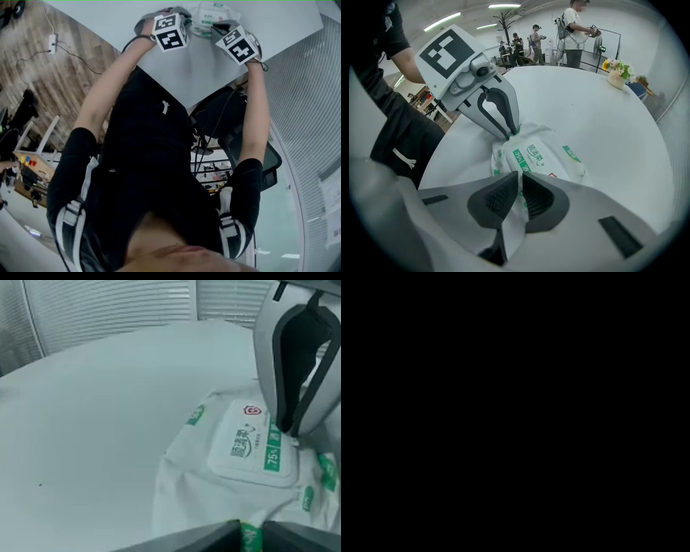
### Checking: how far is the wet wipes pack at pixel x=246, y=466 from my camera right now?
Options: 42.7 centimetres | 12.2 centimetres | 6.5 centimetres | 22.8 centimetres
12.2 centimetres

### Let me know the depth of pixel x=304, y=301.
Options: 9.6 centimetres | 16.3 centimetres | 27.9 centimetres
9.6 centimetres

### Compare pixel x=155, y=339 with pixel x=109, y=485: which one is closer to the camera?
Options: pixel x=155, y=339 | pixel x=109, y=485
pixel x=109, y=485

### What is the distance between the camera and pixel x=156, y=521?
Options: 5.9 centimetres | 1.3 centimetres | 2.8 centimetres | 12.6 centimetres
12.6 centimetres

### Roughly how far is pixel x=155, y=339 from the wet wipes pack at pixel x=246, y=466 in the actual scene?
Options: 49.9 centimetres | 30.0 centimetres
49.9 centimetres

